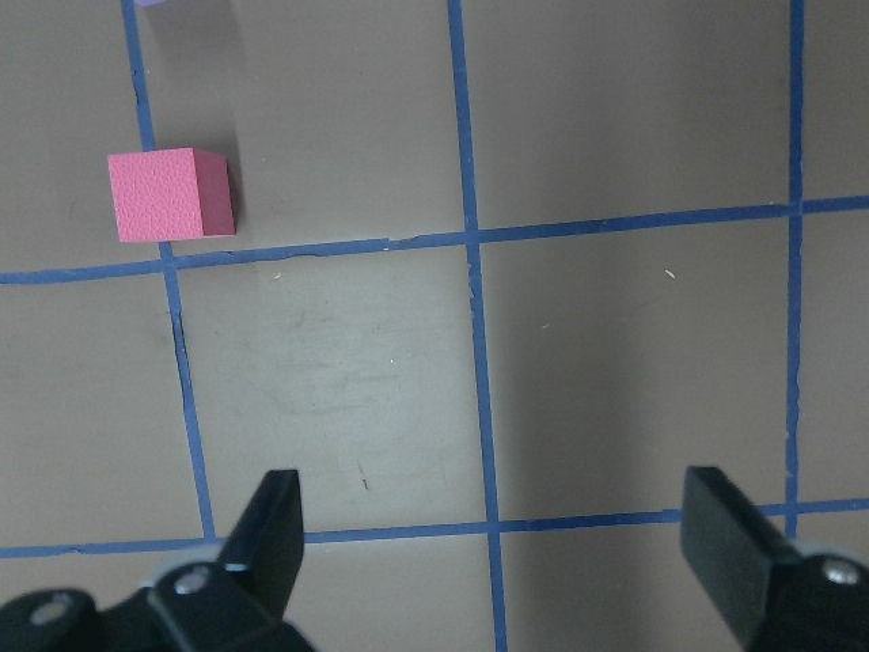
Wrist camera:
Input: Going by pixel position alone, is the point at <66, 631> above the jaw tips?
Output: No
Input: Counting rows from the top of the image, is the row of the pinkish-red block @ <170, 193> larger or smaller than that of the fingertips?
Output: Smaller
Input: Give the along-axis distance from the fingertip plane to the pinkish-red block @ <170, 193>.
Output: 11.4 in
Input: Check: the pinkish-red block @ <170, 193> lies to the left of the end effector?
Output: Yes
